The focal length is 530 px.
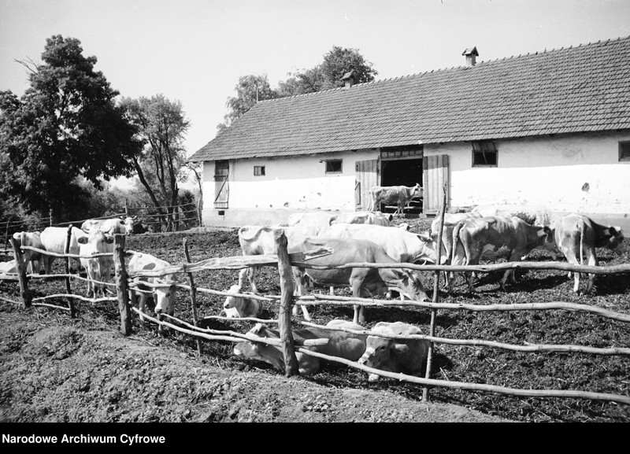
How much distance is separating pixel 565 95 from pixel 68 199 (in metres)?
20.5

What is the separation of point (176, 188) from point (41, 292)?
3378 centimetres

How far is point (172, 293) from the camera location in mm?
7926

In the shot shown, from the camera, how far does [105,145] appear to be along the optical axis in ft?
84.0

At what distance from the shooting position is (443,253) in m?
10.9

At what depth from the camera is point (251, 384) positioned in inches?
208

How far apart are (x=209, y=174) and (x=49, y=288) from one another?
1367 centimetres

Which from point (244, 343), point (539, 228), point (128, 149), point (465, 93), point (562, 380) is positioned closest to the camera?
point (562, 380)

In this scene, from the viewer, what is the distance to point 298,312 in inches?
339

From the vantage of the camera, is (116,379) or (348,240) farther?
(348,240)

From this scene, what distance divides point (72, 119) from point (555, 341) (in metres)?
23.0

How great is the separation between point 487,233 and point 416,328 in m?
4.49

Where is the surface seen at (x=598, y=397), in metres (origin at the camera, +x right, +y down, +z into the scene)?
(2.07, 1.25, 3.84)

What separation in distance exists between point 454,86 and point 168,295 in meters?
15.8

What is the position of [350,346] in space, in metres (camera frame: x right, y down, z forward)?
(0.44, 1.48, 6.52)

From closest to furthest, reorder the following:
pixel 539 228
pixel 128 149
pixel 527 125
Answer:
pixel 539 228
pixel 527 125
pixel 128 149

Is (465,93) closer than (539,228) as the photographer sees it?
No

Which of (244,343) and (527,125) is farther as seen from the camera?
(527,125)

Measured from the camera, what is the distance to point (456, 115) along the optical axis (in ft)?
59.9

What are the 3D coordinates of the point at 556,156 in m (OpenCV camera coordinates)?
(7.07, -2.08, 15.42)

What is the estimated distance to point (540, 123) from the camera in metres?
15.7

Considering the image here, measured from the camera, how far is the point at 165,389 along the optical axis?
18.2 ft

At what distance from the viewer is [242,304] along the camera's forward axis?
781cm
